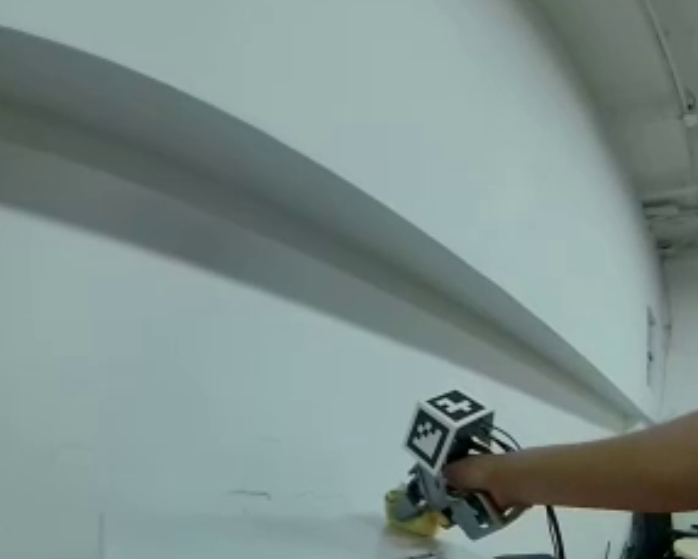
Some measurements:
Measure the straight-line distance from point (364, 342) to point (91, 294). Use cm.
About 50.1 cm apart.
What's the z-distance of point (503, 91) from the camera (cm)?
Somewhere near 109.7 cm.
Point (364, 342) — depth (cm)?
Estimated at 74.7 cm.
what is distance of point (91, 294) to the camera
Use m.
0.464 m or so.
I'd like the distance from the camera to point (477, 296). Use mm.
It's 917 mm away.
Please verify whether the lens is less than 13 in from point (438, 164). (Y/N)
N
